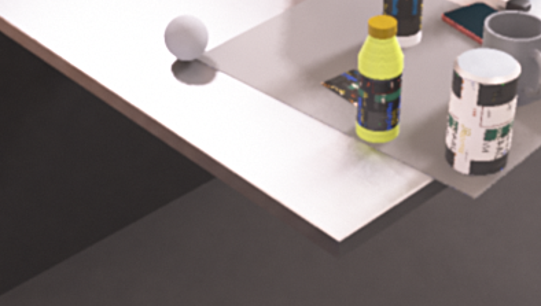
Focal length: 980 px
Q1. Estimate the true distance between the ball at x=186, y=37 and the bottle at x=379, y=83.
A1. About 282mm.

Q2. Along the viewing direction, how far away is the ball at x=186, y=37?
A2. About 1199mm.

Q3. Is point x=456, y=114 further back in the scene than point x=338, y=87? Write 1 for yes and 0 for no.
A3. 0

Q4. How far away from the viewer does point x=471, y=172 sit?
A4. That's 1021mm.

